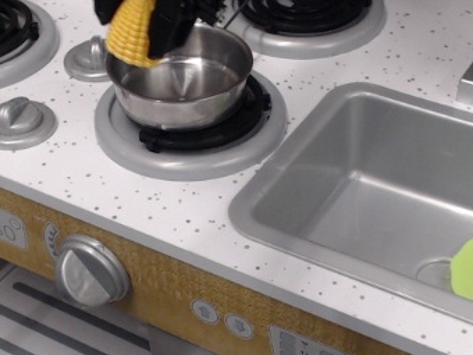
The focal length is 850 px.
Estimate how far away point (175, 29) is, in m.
0.48
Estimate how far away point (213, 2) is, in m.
0.47
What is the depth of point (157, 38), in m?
0.49
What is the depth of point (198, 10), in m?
0.47
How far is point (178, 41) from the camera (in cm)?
51.2
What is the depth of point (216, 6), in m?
0.47
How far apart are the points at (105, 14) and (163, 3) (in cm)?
5.3
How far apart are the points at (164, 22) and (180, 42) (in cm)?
3.5
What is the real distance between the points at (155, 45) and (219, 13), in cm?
4.9
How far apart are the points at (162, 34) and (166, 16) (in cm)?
1.4
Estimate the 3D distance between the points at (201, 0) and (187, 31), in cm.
3.8
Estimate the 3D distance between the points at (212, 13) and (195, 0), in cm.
1.2
